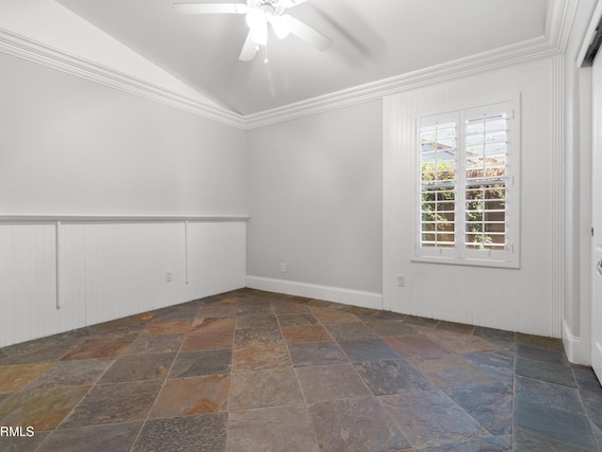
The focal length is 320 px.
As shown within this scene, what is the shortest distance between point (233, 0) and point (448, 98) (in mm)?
2159

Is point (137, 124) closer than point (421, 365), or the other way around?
point (421, 365)

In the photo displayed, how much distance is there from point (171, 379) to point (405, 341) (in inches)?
70.5

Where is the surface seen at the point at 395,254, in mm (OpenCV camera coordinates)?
(1007, 306, 3403)

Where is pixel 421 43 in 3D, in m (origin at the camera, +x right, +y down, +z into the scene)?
(1.08, -1.63, 2.85)

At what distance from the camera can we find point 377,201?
3.56 m

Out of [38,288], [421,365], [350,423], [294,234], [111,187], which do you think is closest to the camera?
[350,423]

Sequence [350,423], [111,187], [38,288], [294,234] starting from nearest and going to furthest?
[350,423]
[38,288]
[111,187]
[294,234]

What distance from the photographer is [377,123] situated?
3.54 metres

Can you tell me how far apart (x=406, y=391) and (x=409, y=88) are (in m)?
2.84

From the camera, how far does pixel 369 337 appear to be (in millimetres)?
2720

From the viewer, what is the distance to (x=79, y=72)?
296 cm

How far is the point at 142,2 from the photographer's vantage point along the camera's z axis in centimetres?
278

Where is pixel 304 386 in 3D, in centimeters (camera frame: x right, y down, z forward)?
(2, 97, 191)

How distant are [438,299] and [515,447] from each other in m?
1.83

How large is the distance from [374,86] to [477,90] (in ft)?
3.37

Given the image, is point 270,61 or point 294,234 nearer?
point 270,61

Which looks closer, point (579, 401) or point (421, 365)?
point (579, 401)

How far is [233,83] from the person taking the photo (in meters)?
3.82

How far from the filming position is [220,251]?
14.2ft

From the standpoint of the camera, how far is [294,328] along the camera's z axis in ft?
9.61

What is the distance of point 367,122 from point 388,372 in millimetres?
2623

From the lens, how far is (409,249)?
3.31 metres
